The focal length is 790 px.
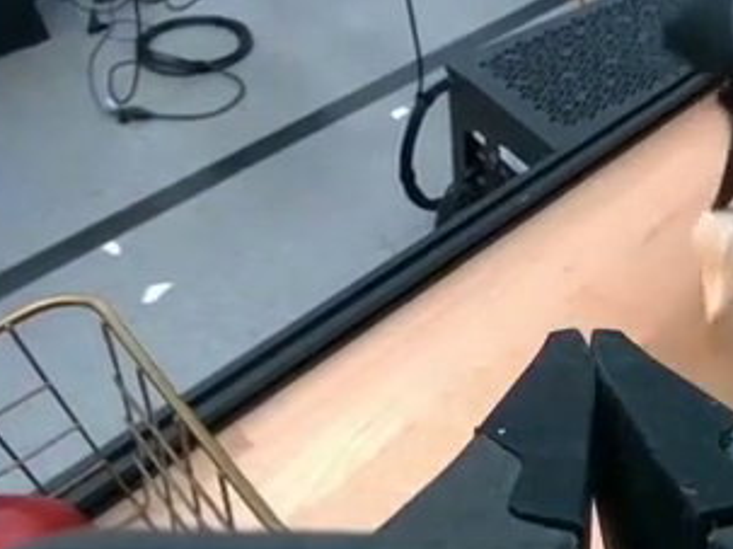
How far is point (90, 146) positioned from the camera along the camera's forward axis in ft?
6.569

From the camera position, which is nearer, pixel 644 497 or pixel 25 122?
pixel 644 497

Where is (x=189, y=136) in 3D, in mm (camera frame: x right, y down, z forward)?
(-413, -334, 1985)

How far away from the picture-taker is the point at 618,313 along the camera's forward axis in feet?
1.441

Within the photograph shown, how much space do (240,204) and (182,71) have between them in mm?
568

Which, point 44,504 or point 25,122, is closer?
point 44,504

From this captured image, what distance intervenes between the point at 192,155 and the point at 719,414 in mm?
1932

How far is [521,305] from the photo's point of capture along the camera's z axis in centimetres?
45.2

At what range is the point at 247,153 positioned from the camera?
6.296ft

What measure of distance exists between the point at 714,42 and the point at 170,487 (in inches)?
12.86

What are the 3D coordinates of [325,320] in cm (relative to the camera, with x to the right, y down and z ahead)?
(-2.0, 2.5, 44.3)

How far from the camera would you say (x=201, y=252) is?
1.719 m

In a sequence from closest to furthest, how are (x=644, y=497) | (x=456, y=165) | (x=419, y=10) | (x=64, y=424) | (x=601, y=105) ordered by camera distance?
(x=644, y=497) → (x=601, y=105) → (x=456, y=165) → (x=64, y=424) → (x=419, y=10)

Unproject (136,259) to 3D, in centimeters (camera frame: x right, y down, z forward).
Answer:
(-46.1, -3.2, 172.7)

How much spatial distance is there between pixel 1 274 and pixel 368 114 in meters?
0.867

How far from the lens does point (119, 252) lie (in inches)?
68.90

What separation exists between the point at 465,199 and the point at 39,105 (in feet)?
4.475

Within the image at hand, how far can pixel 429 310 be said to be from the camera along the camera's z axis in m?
0.458

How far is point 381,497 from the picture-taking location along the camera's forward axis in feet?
1.274

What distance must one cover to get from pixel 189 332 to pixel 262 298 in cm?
14.6

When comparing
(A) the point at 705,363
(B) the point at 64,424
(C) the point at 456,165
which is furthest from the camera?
(B) the point at 64,424

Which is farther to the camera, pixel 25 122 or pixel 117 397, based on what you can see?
pixel 25 122

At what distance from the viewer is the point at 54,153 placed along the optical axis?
78.54 inches
